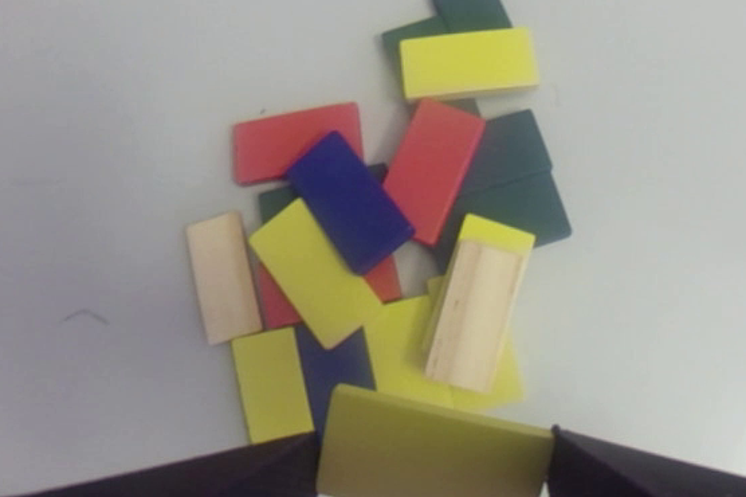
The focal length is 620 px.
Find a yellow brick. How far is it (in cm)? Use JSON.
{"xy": [467, 63], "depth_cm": 18.3}
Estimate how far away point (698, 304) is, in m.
0.18
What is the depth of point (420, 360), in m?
0.18
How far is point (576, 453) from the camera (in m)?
0.12
